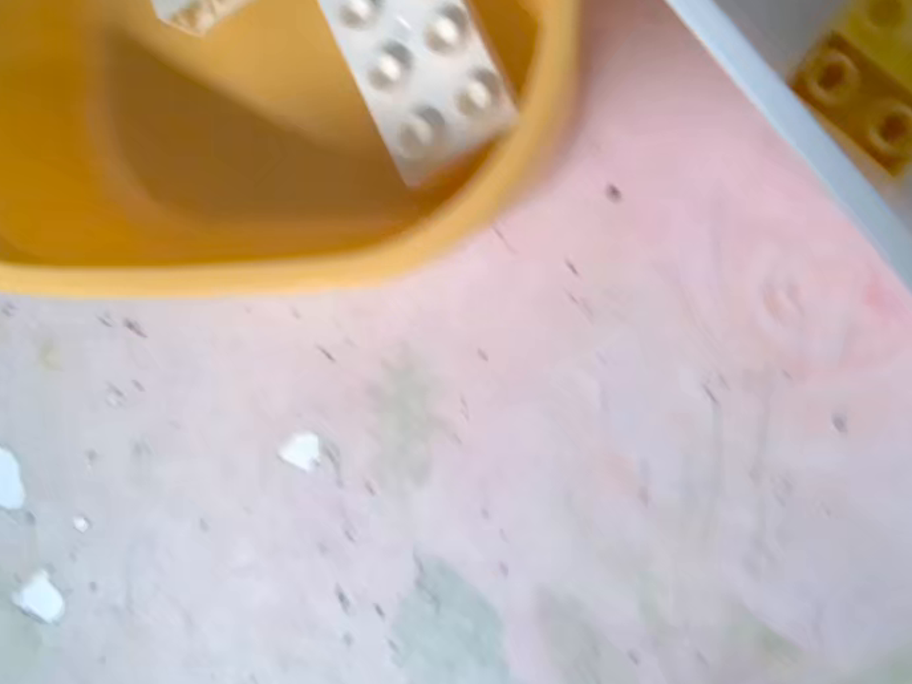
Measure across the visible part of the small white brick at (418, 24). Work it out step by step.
Real size ≈ 3.0 cm
Endpoints: (346, 60), (467, 1)
Apparent size = √((467 − 346)² + (60 − 1)²) = 135 px
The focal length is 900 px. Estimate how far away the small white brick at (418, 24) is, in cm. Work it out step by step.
Distance = focal length × real size ÷ apparent size = 900 × 3.0 ÷ 135 = 20.0 cm
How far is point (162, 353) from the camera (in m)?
0.25
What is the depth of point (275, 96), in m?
0.24
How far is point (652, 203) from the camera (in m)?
0.22
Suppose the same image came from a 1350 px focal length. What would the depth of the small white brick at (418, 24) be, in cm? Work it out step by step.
Distance = focal length × real size ÷ apparent size = 1350 × 3.0 ÷ 135 = 30.0 cm
